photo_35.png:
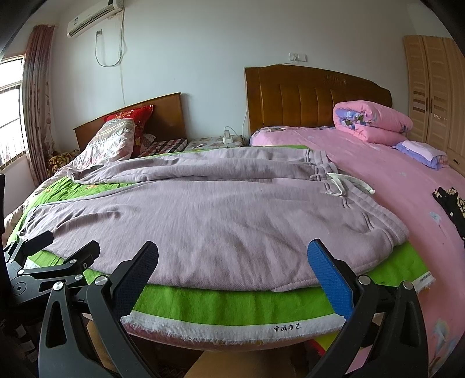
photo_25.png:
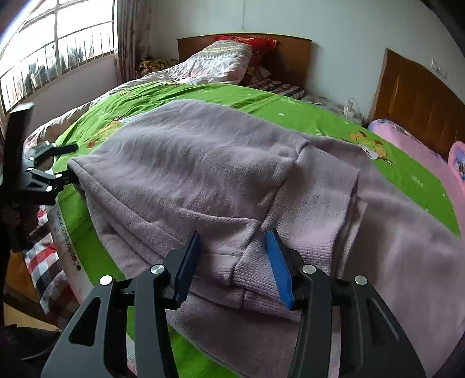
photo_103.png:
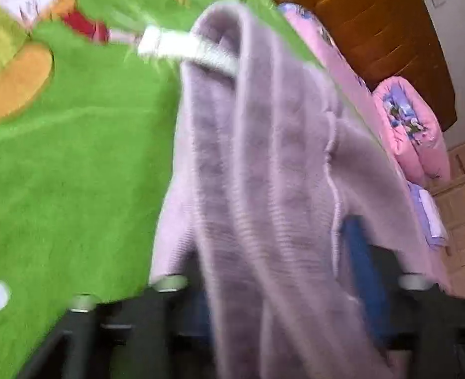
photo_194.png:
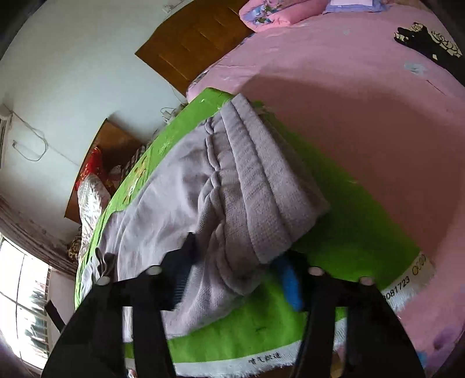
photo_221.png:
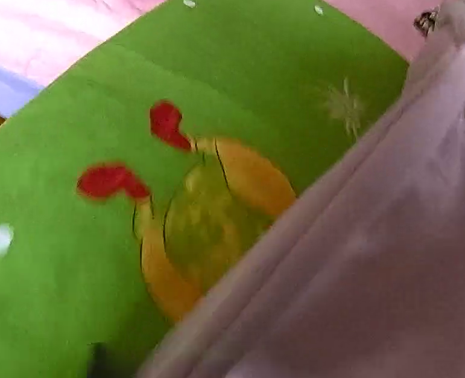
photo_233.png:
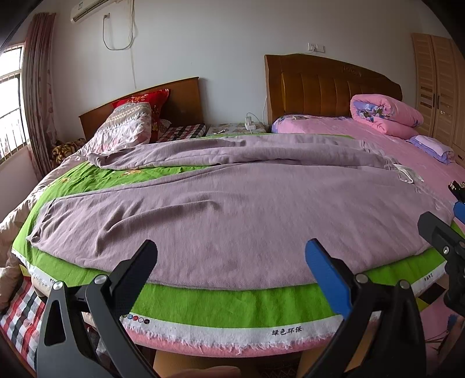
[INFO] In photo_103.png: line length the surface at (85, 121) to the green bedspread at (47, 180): 0.033m
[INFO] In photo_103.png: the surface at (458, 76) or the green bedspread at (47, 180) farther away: the surface at (458, 76)
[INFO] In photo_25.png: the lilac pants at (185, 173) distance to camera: 0.144m
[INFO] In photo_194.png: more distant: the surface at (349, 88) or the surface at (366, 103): the surface at (349, 88)
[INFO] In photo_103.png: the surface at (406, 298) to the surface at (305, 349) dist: 0.030m
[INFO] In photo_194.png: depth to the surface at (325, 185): 0.135m
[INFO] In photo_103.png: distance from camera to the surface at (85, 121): 0.118m
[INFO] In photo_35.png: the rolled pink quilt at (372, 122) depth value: 0.964m
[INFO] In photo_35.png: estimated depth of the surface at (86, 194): 0.406m
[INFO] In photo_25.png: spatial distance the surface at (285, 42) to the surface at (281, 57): 0.154m
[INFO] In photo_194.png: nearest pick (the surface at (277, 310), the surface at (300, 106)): the surface at (277, 310)
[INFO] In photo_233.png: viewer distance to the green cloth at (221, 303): 0.148m
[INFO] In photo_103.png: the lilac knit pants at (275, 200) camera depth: 0.097m
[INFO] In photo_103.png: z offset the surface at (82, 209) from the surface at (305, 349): 0.032m
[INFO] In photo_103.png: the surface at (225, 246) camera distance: 0.089m
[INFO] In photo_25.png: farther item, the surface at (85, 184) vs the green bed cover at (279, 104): the green bed cover at (279, 104)
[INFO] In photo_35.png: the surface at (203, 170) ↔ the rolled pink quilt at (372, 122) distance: 1.327m
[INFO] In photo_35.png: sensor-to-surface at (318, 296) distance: 0.150m
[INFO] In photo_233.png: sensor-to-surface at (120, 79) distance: 1.335m
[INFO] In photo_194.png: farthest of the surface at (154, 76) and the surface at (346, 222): the surface at (154, 76)
